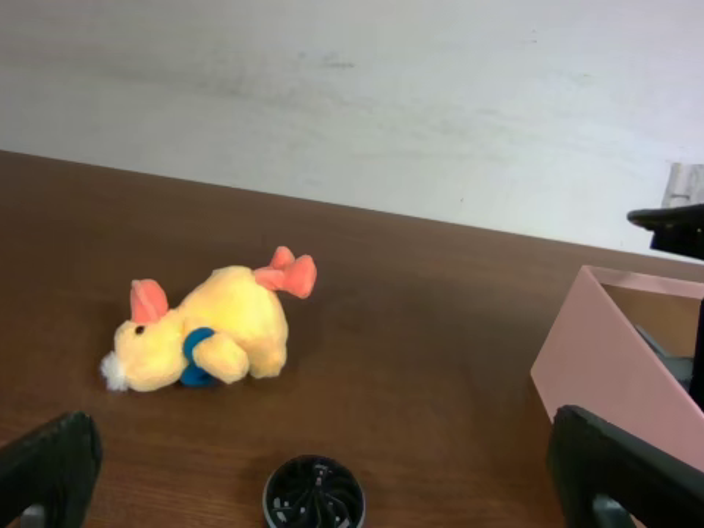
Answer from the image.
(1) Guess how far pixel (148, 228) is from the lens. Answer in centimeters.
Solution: around 49.0 cm
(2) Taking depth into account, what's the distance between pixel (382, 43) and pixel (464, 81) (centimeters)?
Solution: around 10.4 cm
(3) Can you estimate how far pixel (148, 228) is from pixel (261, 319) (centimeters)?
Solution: around 24.9 cm
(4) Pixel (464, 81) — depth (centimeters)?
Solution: around 55.4 cm
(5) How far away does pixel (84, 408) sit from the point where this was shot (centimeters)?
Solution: around 28.4 cm
